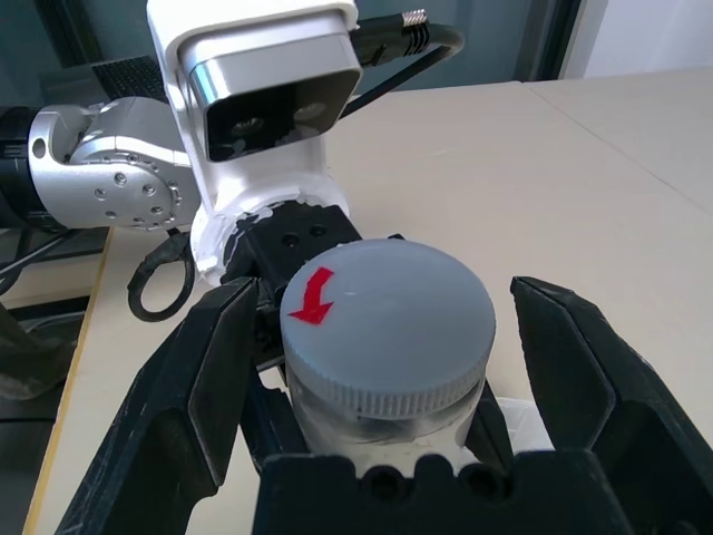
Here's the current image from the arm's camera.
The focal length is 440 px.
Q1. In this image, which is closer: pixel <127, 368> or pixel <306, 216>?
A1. Pixel <306, 216>

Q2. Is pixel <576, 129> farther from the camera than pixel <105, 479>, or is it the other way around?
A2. Pixel <576, 129>

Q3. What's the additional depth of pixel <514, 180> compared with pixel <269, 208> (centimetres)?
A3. Around 31.7 cm

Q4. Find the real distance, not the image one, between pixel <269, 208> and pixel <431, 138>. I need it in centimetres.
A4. Around 44.2 cm

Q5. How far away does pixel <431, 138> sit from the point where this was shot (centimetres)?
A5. Around 56.2 cm

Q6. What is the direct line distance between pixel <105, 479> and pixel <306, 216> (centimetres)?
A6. Around 11.3 cm

